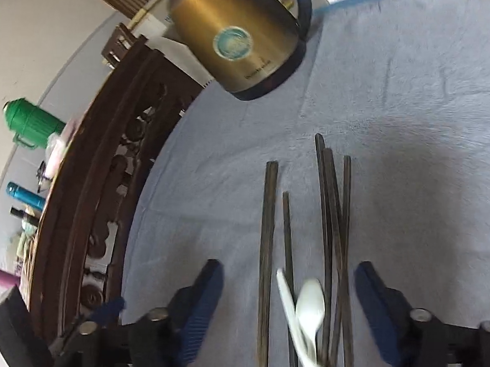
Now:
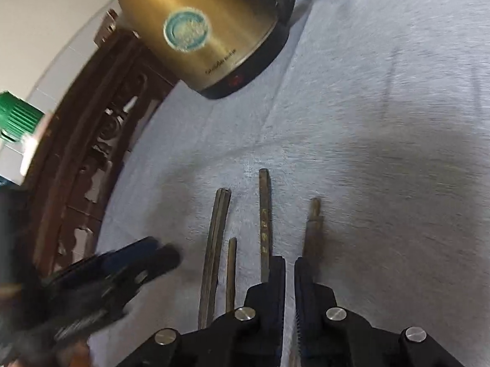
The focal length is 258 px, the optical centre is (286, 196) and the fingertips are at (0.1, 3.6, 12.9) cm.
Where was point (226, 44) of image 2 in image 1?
[262, 56]
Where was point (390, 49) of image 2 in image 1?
[385, 59]
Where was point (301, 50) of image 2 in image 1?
[319, 61]
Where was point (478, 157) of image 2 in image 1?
[444, 125]
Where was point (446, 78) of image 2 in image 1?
[424, 77]
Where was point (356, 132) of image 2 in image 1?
[367, 114]
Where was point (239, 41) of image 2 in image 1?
[272, 53]
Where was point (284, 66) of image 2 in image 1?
[308, 73]
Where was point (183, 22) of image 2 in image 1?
[230, 37]
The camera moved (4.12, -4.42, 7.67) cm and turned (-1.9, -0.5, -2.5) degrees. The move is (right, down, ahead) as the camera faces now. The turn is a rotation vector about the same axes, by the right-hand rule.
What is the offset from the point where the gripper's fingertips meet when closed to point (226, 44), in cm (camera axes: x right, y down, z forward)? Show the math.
Match in image 1: (262, 56)
Lens distortion: too large to triangulate
Estimated depth ~ 22.4 cm
Right of the camera ~ -6.2 cm
Down from the camera ~ -15.5 cm
Offset = (right, down, depth) - fingertips = (-6.2, -15.5, 22.4) - (0.1, 3.6, 12.9) = (-6.3, -19.1, 9.5) cm
Between the fingers? no
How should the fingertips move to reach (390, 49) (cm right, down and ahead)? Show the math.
Match in image 1: (385, 59)
Lens distortion: too large to triangulate
Estimated depth ~ 17.1 cm
Right of the camera ~ 8.4 cm
Down from the camera ~ -12.0 cm
Offset = (right, down, depth) - fingertips = (8.4, -12.0, 17.1) - (0.1, 3.6, 12.9) = (8.3, -15.6, 4.2) cm
Between the fingers? no
